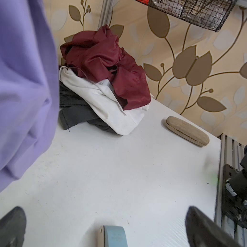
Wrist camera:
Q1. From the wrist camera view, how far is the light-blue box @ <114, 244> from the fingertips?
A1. About 18.9 centimetres from the light-blue box @ <114, 244>.

